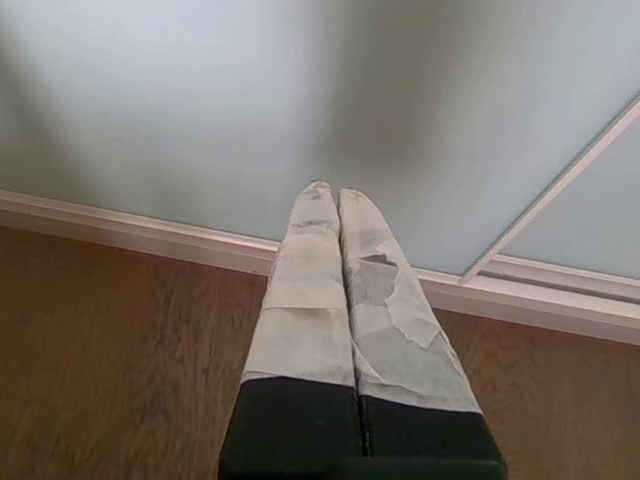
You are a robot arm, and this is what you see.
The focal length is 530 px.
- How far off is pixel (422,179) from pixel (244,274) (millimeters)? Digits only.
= 377
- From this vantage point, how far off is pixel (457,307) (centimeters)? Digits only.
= 85.2
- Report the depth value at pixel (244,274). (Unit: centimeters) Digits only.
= 83.2
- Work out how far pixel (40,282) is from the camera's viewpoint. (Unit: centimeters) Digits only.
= 77.2
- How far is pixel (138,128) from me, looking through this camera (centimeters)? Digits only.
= 54.0
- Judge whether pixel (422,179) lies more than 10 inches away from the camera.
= yep
